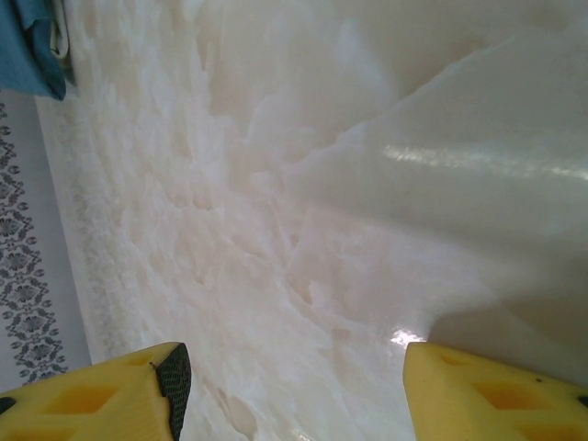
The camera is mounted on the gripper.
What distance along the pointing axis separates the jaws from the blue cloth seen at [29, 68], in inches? 9.5
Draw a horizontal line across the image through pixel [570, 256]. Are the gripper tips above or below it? below
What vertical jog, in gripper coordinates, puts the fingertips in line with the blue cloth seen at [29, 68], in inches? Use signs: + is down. -2.4
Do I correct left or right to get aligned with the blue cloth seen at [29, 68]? left
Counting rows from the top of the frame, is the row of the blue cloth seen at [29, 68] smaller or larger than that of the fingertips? smaller
